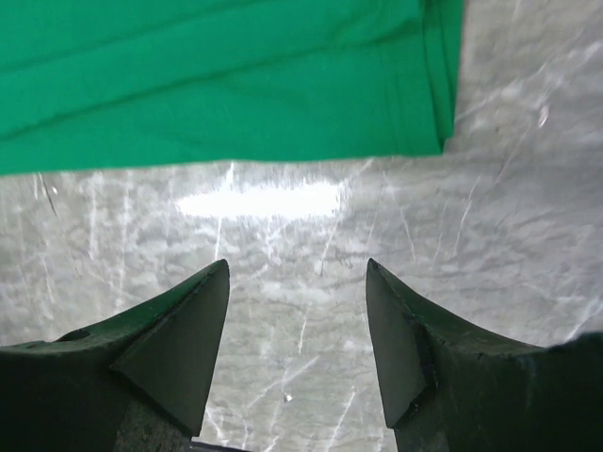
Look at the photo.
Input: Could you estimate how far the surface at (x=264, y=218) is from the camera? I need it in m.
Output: 0.245 m.
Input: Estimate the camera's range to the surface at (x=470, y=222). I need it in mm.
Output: 210 mm.
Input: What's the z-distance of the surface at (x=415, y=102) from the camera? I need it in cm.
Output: 18.8 cm.
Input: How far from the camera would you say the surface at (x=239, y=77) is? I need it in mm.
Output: 210 mm.
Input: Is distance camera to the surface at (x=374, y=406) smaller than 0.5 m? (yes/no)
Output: Yes.
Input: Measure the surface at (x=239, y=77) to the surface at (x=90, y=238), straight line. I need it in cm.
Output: 18.4 cm.
